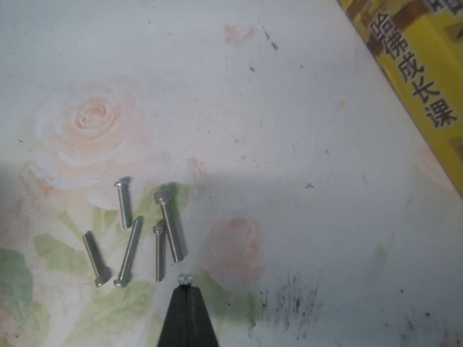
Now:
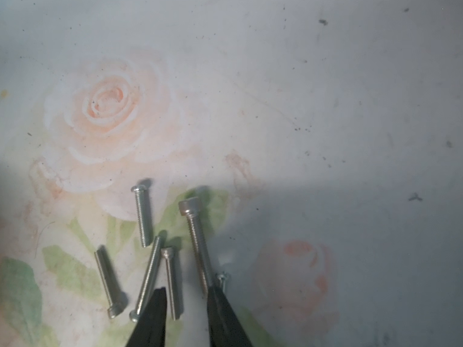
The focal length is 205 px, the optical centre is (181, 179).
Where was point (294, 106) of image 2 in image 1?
[234, 125]
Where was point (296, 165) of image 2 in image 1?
[236, 166]
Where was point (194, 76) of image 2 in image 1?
[163, 100]
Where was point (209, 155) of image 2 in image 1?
[175, 158]
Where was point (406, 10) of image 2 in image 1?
[301, 66]
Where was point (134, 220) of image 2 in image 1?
[117, 209]
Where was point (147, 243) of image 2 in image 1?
[127, 226]
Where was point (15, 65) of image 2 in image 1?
[6, 82]
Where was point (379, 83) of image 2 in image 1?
[286, 111]
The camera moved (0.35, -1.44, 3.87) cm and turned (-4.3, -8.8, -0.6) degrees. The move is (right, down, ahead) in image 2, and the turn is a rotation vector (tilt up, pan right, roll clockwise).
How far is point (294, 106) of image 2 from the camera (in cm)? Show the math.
Same point in image 1: (234, 125)
Lens distortion: small
With the camera's turn undone = (234, 125) rotated by (4.3, 8.8, 0.6) degrees = (272, 105)
Parallax in x = 272 - 294 = -22 px
Pixels from centre = 272 - 181 = 91 px
Depth = (focal length * move right - pixels from centre * move ahead) / parallax = (205 * 0.35 - 91 * 3.87) / (-22) = (71.75 - 352.17) / (-22) = -280.42 / (-22) = 12.7 cm
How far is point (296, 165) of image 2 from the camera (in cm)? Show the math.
Same point in image 1: (236, 166)
Lens distortion: small
With the camera's turn undone = (236, 166) rotated by (4.3, 8.8, 0.6) degrees = (272, 150)
Parallax in x = 272 - 296 = -24 px
Pixels from centre = 272 - 181 = 91 px
Depth = (focal length * move right - pixels from centre * move ahead) / parallax = (205 * 0.35 - 91 * 3.87) / (-24) = (71.75 - 352.17) / (-24) = -280.42 / (-24) = 11.7 cm
